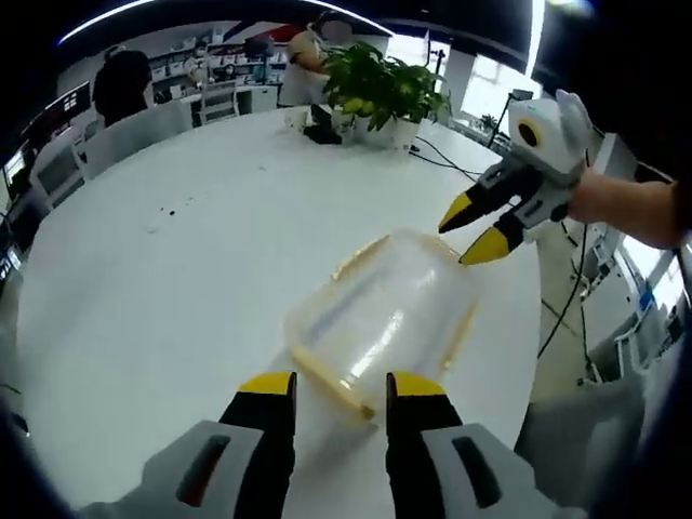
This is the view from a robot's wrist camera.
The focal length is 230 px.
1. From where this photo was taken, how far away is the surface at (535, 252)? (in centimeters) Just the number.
41.2
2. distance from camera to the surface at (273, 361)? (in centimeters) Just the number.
19.0
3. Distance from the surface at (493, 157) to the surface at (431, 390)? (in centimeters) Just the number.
153.1
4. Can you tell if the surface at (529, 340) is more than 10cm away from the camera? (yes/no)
Yes
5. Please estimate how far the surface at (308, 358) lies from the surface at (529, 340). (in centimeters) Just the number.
31.7
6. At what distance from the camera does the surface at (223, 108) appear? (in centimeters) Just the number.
205.8
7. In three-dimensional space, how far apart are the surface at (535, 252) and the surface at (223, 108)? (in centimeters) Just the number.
323.3
